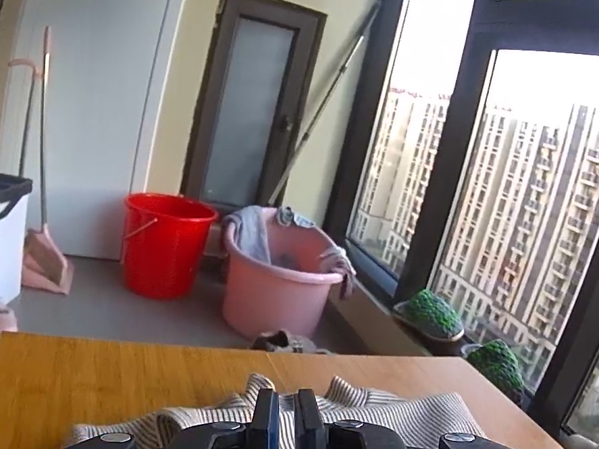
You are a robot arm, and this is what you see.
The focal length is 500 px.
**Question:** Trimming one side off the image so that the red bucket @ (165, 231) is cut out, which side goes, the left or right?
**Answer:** Left.

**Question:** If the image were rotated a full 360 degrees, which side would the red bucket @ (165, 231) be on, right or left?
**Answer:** Left.

